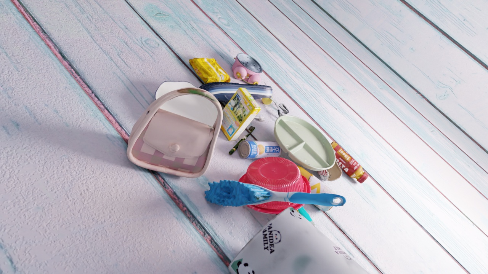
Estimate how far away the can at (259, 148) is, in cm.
104.5
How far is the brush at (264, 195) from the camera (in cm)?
77.3
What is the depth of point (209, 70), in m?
1.190
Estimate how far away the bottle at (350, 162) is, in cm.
125.6
